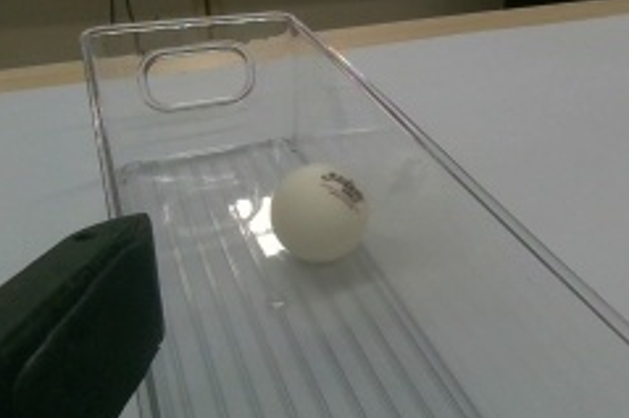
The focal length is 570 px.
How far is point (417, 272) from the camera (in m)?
0.235
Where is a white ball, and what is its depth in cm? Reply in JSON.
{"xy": [322, 211], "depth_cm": 22.1}
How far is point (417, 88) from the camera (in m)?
0.399
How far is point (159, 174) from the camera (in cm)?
29.6
